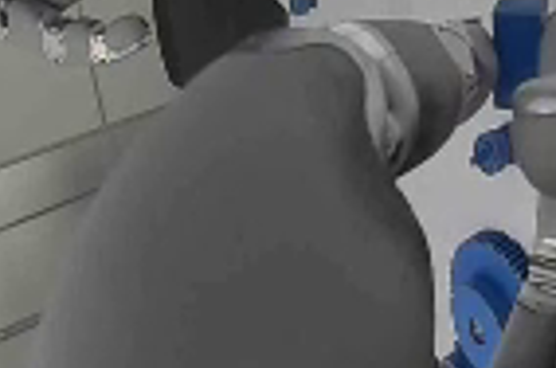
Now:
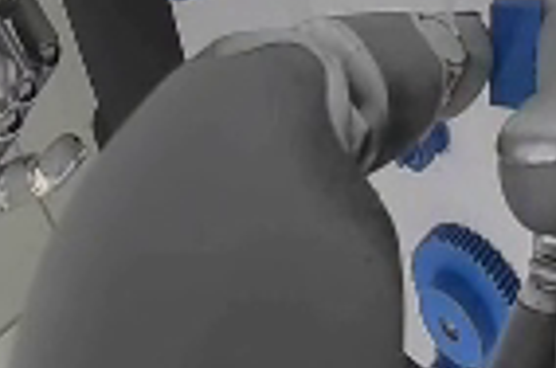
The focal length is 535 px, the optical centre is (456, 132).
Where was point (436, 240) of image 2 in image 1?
[475, 244]
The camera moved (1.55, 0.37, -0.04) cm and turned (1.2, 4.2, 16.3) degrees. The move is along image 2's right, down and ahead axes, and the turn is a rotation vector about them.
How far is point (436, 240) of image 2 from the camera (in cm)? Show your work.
In image 1: (475, 244)
Lens distortion: too large to triangulate
Estimated depth ≈ 21.7 cm
